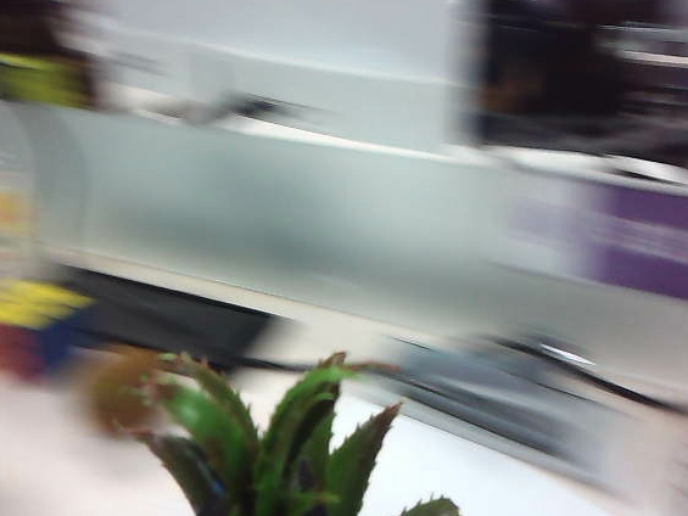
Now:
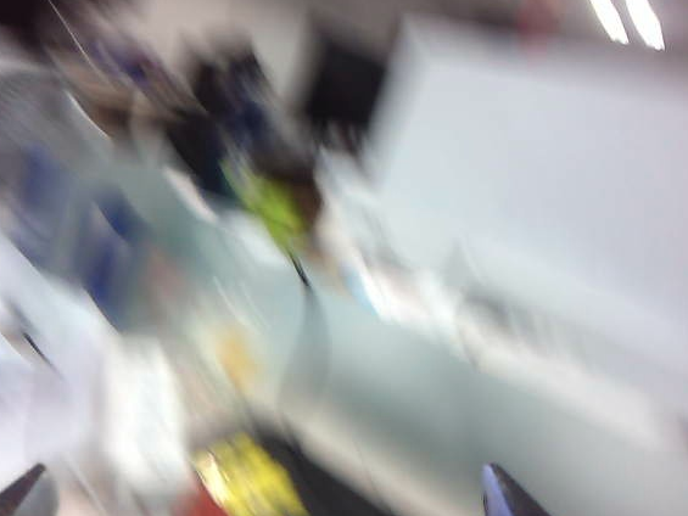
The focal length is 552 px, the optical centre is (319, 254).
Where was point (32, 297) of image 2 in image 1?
out of view
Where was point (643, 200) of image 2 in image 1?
out of view
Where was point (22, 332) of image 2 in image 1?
out of view
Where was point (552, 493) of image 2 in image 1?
[297, 238]
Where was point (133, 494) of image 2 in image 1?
out of view
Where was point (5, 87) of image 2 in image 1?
out of view
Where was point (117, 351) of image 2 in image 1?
out of view
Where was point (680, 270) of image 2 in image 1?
[368, 15]
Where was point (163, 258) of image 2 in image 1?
out of view
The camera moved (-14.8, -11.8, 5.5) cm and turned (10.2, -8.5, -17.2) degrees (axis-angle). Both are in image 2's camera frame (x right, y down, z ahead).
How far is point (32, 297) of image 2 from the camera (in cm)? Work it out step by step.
Match in image 1: out of view, so can't triangulate
Depth by eye: about 52.7 cm
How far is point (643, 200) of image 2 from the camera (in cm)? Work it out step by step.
Match in image 1: out of view, so can't triangulate
Depth by eye: about 53.8 cm
